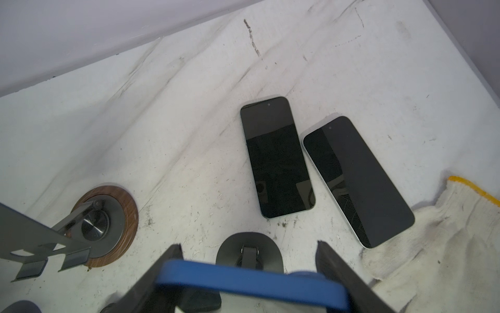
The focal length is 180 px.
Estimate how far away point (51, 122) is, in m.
0.272
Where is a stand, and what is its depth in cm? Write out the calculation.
Position in the image: (229, 254)
Opposite edges: (220, 246), (281, 254)
Size in the image = sqrt((281 - 220)^2 + (254 - 246)^2) = 62 px
Actual size: about 7.6 cm
Distance from the camera = focal length * actual size / size in the image = 180 * 7.6 / 62 = 22.1 cm
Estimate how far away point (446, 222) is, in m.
0.203
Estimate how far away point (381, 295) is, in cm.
19.5
